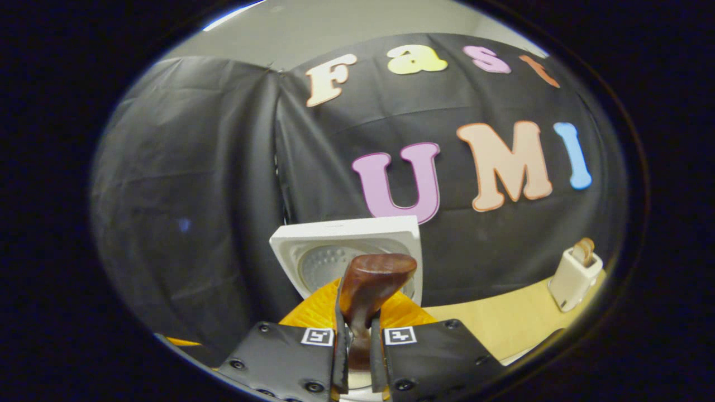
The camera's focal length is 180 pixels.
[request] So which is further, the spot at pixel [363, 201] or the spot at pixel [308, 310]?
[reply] The spot at pixel [363, 201]
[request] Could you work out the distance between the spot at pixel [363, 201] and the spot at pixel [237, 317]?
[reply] Roughly 73.6 cm
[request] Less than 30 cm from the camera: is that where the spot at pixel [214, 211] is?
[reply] No
